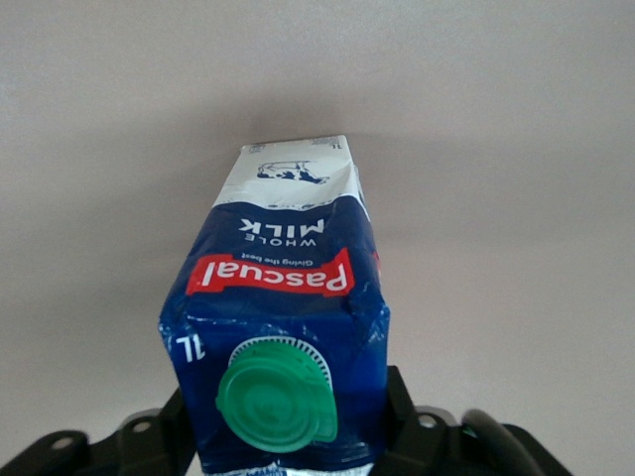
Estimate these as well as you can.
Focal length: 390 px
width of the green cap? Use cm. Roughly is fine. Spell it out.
three centimetres
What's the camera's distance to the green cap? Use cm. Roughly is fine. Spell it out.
eleven centimetres
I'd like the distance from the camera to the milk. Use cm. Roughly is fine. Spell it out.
twelve centimetres
